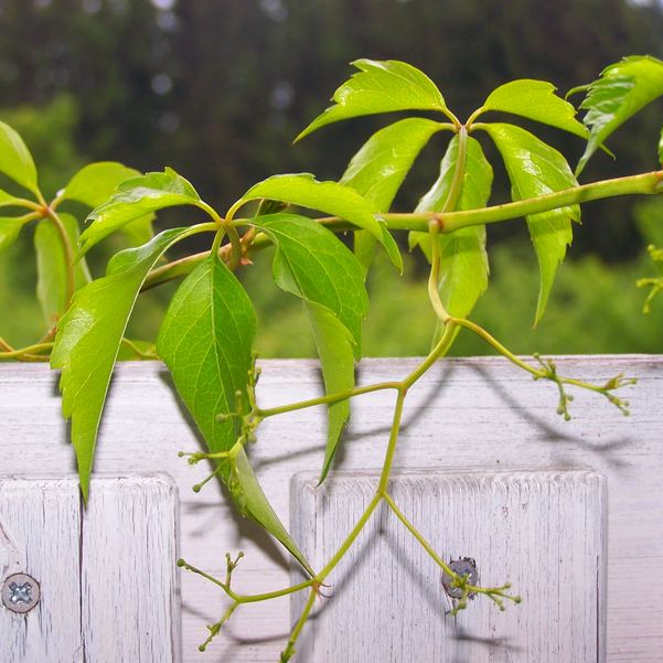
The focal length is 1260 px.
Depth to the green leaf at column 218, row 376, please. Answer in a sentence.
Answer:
The camera sees the green leaf at column 218, row 376 at a depth of 285 millimeters.
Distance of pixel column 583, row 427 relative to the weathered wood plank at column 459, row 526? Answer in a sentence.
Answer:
The segment joining the weathered wood plank at column 459, row 526 and pixel column 583, row 427 has a length of 44 millimeters.
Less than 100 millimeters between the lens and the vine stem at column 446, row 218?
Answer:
no
